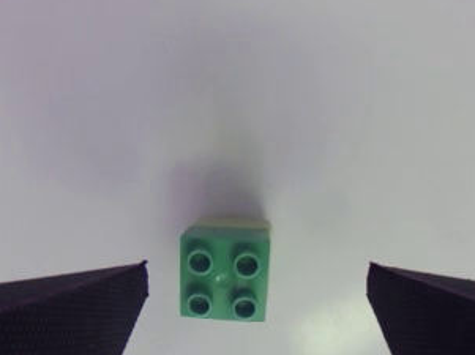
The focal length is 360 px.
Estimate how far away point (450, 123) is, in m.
0.163
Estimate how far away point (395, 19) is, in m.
0.158
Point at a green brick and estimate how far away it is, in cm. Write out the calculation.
Location: (224, 243)
Edge pixels: (180, 270), (267, 270)
Span in pixels = 267 − 180 = 87 px
Real span ≈ 3.0 cm
Depth = focal length × real span ÷ span in pixels = 360 × 3.0 ÷ 87 = 12.4 cm
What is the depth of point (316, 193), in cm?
16.4
